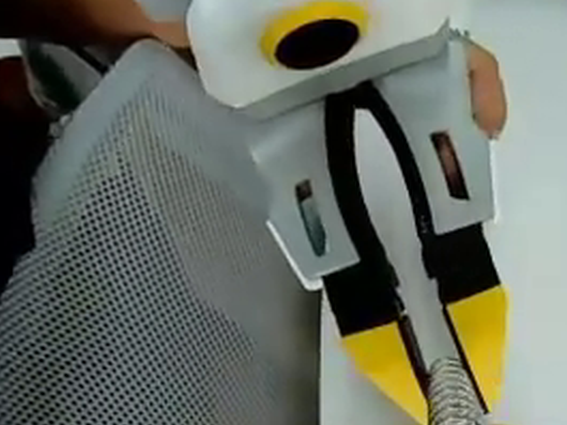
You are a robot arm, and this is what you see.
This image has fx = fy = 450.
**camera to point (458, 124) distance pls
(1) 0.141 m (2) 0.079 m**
(1)

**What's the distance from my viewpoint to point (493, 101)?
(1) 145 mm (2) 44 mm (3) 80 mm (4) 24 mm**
(1)

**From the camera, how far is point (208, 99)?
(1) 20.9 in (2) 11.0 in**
(2)

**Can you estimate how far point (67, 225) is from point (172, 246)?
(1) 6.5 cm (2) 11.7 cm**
(1)

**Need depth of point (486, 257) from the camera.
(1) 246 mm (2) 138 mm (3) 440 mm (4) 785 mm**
(2)

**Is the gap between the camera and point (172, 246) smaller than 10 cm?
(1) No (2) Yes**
(1)

